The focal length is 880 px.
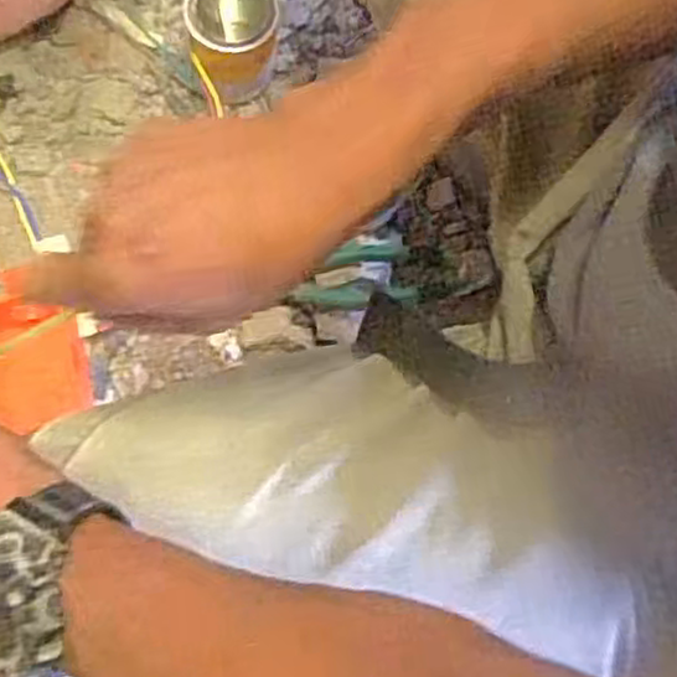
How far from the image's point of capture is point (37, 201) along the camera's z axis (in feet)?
2.592

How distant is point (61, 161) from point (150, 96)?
0.348 feet

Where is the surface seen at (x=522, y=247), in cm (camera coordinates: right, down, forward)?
(9.8, -5.1, 48.6)

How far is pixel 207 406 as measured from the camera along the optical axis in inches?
17.71

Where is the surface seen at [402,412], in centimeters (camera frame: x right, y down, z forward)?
(3.0, 3.5, 45.7)

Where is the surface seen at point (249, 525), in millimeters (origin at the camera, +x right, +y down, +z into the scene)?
(-41, 81, 402)

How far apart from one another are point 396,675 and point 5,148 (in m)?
0.684

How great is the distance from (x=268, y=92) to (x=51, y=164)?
21.7 centimetres

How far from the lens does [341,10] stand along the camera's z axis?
33.28 inches

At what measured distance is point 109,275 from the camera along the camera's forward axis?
0.334m

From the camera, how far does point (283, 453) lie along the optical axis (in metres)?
0.427

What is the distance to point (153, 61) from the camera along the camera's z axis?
0.821m

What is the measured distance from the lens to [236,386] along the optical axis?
470mm

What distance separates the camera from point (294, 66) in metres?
0.834

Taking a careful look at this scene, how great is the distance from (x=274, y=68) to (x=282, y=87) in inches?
0.88

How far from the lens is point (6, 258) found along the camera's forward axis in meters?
0.767
